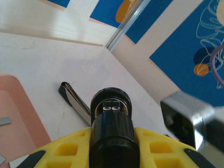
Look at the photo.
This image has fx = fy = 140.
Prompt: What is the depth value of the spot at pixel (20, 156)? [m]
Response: 0.223 metres

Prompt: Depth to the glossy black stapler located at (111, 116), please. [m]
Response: 0.082 metres

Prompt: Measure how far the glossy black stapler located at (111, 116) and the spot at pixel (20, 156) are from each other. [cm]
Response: 22.9 centimetres

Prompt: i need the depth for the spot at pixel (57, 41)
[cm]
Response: 54.5 centimetres

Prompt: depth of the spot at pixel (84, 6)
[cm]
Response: 53.8 centimetres

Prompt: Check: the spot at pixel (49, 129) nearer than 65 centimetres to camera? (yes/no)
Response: yes

